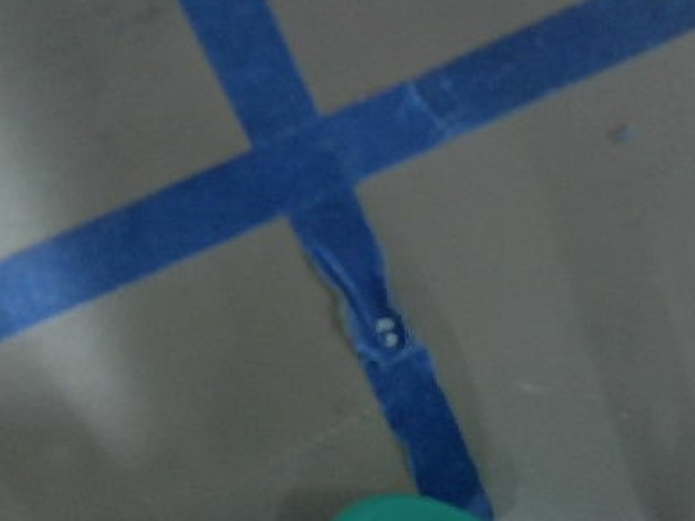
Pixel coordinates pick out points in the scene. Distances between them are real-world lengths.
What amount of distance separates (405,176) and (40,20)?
0.167ft

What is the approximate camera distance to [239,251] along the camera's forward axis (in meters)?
0.118

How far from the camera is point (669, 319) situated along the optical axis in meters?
0.130

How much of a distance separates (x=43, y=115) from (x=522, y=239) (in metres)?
0.068

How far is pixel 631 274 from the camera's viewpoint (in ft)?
0.416

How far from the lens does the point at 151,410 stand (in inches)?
4.87

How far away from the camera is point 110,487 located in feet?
0.415

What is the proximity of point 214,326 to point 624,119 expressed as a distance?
6.6cm

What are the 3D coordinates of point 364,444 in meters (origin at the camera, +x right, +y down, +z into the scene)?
(0.003, 0.029, 0.129)

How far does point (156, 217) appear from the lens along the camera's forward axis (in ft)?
0.380

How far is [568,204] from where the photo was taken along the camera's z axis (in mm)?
122

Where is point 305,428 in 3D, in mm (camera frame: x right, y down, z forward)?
(-6, 26, 127)

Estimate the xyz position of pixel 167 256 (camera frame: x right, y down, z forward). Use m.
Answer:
(-0.025, 0.000, 0.117)

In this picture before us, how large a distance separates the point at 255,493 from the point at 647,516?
68 mm

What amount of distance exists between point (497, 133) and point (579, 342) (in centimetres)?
3.6

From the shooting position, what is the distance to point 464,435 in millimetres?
131

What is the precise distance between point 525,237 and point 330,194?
3.0 cm

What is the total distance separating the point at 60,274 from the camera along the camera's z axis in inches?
4.58
